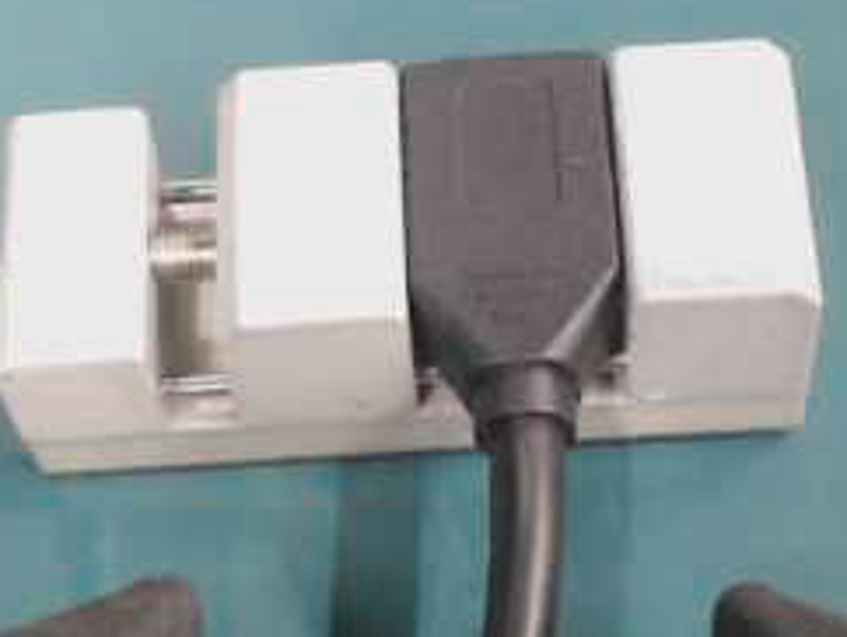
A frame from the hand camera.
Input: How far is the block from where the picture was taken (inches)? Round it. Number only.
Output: 7
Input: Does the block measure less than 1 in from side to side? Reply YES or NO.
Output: YES.
